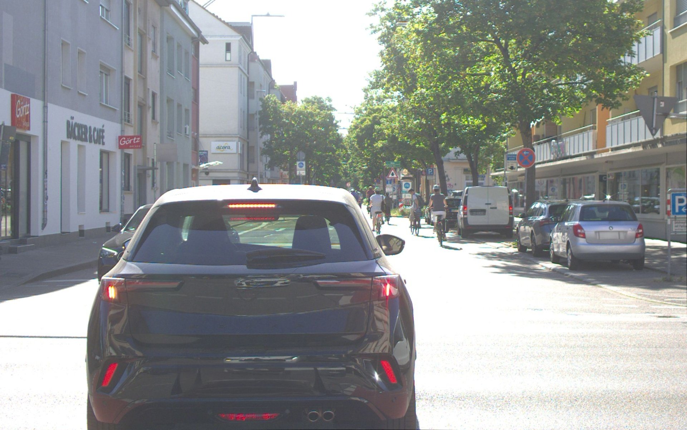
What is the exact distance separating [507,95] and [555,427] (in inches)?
1121

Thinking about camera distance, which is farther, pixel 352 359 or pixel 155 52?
pixel 155 52

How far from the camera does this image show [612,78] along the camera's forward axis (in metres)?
36.1

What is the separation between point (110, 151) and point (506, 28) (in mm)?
13916

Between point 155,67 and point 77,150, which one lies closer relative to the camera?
point 77,150

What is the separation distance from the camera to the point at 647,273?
25.6 m

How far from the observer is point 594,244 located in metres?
26.1

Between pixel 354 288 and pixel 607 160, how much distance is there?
148 feet

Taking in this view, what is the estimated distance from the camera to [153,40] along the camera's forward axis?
163 ft

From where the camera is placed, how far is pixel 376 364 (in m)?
6.21

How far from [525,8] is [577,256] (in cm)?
938

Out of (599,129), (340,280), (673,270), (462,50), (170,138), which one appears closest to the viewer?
(340,280)

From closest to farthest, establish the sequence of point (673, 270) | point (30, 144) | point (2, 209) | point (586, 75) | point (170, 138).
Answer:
point (673, 270)
point (2, 209)
point (30, 144)
point (586, 75)
point (170, 138)

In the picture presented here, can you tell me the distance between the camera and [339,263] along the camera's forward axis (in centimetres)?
651

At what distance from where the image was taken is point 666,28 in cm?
4676

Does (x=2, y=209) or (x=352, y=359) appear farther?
(x=2, y=209)

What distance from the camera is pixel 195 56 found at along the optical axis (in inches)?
2389

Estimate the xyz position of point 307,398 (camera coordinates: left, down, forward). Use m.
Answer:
(0.17, 0.96, 6.30)

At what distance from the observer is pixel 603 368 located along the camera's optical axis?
34.6 feet

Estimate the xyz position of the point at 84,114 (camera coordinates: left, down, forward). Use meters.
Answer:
(7.55, -2.81, 36.13)

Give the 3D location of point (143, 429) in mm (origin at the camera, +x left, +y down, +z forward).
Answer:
(1000, 1099, 6195)

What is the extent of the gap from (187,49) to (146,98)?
36.8 ft

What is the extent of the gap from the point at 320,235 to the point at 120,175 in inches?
1476
